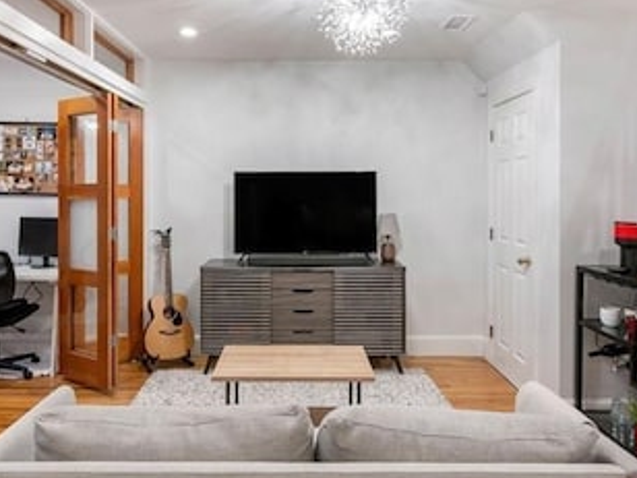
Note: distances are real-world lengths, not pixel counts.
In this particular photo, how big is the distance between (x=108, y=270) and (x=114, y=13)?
168cm

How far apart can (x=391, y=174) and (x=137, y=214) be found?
2124 millimetres

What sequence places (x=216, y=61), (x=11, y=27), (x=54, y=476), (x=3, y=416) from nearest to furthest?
(x=54, y=476) < (x=11, y=27) < (x=3, y=416) < (x=216, y=61)

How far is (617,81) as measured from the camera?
380cm

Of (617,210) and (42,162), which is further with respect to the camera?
(42,162)

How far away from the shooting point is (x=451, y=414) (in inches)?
68.2

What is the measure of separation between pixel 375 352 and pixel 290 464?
316cm

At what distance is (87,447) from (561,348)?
3.12 metres

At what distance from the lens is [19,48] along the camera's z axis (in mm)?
2734

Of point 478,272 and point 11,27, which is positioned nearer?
point 11,27

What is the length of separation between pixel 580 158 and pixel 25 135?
14.2 ft

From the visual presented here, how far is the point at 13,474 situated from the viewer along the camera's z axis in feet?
4.76

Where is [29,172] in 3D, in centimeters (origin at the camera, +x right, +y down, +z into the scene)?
(-249, -58, 504)

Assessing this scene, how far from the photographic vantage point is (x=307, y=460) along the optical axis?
5.44 ft

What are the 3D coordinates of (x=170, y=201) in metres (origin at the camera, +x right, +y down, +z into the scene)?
(-1.26, -0.33, 5.03)

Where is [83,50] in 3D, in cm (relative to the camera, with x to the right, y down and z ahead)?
(-141, -113, 346)

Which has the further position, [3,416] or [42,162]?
[42,162]

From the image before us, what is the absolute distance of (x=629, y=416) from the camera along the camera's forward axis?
3.39m

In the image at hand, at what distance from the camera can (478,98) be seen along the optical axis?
503cm

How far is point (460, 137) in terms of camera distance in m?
5.05

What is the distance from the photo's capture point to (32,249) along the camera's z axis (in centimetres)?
489

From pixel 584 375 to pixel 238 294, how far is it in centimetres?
239

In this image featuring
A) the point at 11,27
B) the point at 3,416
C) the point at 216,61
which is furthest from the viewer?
the point at 216,61
